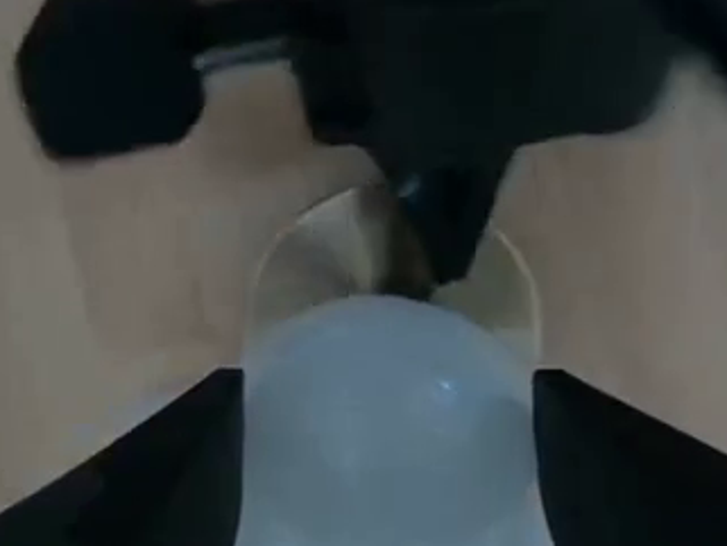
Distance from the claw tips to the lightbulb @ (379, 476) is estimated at 13 mm.
